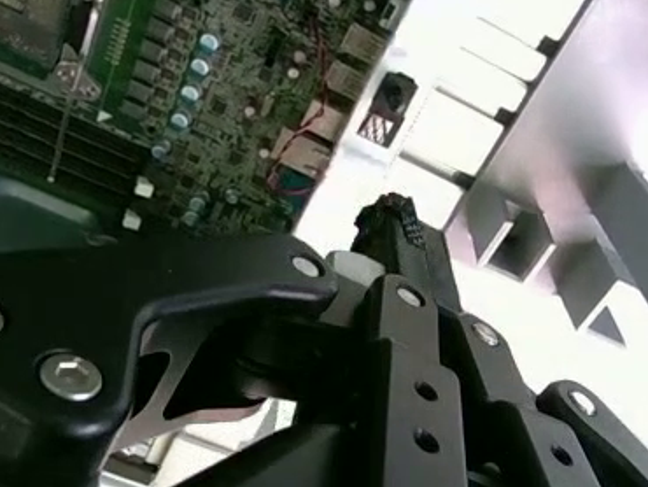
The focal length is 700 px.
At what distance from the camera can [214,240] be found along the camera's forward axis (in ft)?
0.37

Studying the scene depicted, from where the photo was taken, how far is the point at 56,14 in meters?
0.33

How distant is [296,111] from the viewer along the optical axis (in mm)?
343

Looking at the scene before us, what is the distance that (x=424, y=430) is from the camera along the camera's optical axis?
0.280 ft

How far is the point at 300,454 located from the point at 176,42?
284 mm

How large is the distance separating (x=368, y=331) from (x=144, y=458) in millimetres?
175

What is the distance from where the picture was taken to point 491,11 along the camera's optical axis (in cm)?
33.6

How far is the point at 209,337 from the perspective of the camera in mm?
110

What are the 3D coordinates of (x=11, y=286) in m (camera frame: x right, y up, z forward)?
(-0.037, -0.005, 0.084)

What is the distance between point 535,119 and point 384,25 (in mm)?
102

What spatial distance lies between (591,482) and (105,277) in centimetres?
7.1

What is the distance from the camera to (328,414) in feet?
0.35

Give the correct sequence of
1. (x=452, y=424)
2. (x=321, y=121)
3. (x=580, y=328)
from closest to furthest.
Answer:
(x=452, y=424) → (x=321, y=121) → (x=580, y=328)

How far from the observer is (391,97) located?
0.19 metres

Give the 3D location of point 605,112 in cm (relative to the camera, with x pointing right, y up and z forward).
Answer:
(14.2, 6.6, 34.9)

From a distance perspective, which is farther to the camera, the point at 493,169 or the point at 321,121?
the point at 493,169

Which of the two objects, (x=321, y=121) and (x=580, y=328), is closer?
(x=321, y=121)

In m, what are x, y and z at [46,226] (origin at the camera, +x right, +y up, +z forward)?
(-0.140, 0.008, 0.357)

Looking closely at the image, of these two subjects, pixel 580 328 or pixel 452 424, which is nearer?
pixel 452 424

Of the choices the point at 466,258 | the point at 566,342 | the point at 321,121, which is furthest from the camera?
the point at 566,342

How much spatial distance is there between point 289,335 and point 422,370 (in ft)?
0.08

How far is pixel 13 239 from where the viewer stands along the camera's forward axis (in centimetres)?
33.6

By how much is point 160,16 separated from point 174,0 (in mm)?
11
